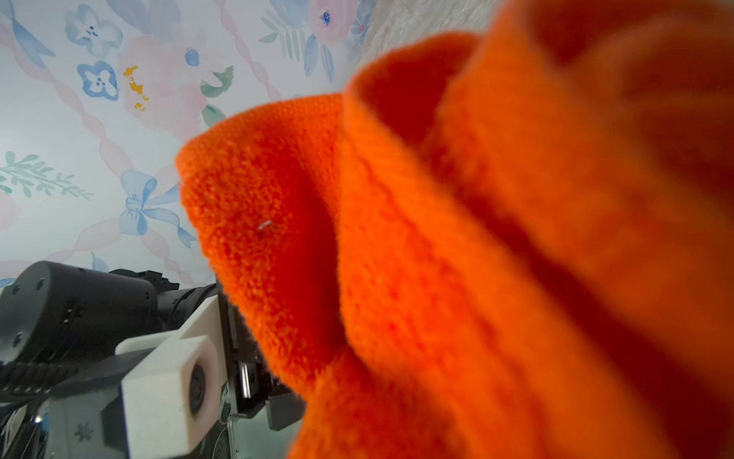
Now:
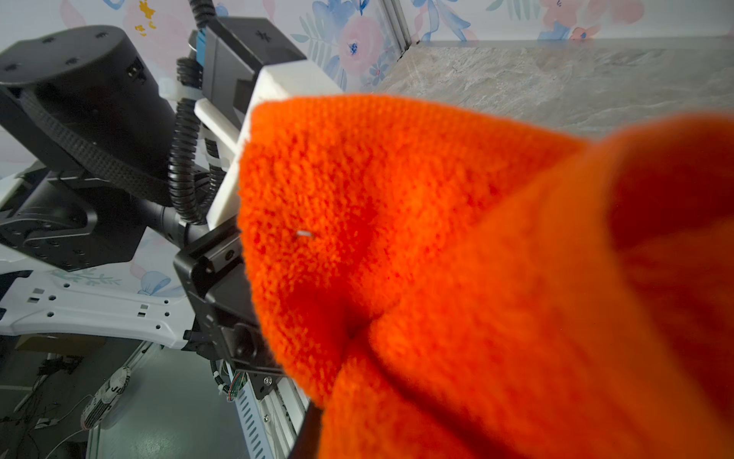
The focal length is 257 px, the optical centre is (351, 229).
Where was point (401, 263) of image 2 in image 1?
moved
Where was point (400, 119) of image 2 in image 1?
moved
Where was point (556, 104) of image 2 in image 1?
out of view
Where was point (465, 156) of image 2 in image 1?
moved
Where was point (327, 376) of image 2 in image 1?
moved
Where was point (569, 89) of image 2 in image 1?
out of view
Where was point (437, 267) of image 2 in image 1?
moved
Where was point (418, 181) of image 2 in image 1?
moved
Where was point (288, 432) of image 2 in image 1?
hidden
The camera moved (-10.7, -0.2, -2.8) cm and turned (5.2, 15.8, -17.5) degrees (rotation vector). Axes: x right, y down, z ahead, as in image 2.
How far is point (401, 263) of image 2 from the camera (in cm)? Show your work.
Same point in image 1: it moved, so can't triangulate
Depth ~ 5.8 cm
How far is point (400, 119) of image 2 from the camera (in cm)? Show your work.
Same point in image 1: it moved, so can't triangulate
Depth ~ 5.4 cm
